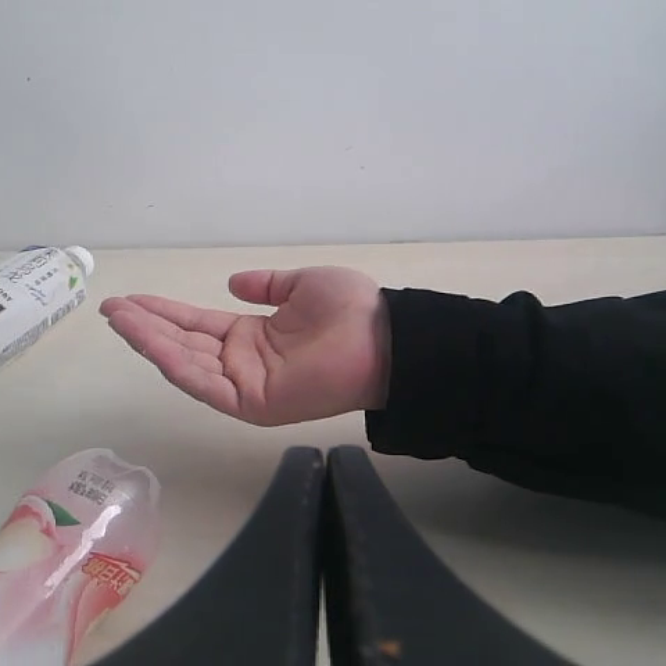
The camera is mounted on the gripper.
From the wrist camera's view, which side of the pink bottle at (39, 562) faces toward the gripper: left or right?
right

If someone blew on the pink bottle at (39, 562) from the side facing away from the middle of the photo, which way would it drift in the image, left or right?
right

